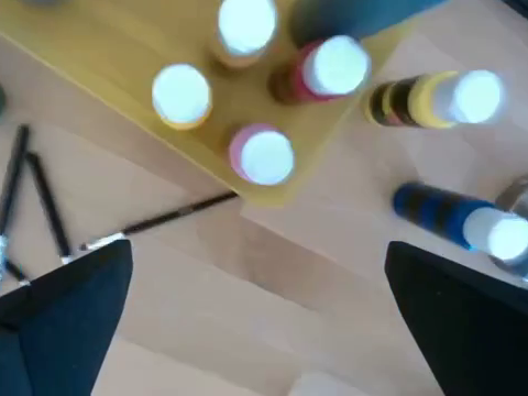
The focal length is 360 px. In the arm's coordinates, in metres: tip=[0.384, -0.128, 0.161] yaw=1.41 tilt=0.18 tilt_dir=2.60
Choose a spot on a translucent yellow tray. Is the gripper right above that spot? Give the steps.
Translucent yellow tray: at (99, 44)
Where the gripper would land: (234, 190)
Error right in the picture ~ -0.092 m
Error up in the picture ~ 0.097 m
Picture right, in the arm's axes = (cos(yaw), sin(yaw)) = (cos(1.41), sin(1.41)) = (0.160, 0.987)
Picture up, in the arm's axes = (-sin(yaw), cos(yaw)) = (-0.987, 0.160)
Move = error right * picture right + error up * picture up = -0.092 * (0.160, 0.987) + 0.097 * (-0.987, 0.160) = (-0.110, -0.075) m
Goal = tip + move = (0.384, -0.128) + (-0.110, -0.075) = (0.274, -0.203) m
Length of the move = sqrt((-0.110)**2 + (-0.075)**2) = 0.133 m
Lined up (within 0.02 m)? 0.133 >= 0.02, so no
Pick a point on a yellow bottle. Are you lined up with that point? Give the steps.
Yellow bottle: at (435, 99)
Where the gripper would land: (234, 190)
Error right in the picture ~ 0.113 m
Error up in the picture ~ 0.054 m
Picture right, in the arm's axes = (cos(yaw), sin(yaw)) = (cos(1.41), sin(1.41)) = (0.160, 0.987)
Picture up, in the arm's axes = (-sin(yaw), cos(yaw)) = (-0.987, 0.160)
Move = error right * picture right + error up * picture up = 0.113 * (0.160, 0.987) + 0.054 * (-0.987, 0.160) = (-0.035, 0.120) m
Goal = tip + move = (0.384, -0.128) + (-0.035, 0.120) = (0.349, -0.008) m
Length of the move = sqrt((-0.035)**2 + 0.120**2) = 0.125 m
Lined up (within 0.02 m)? 0.125 >= 0.02, so no
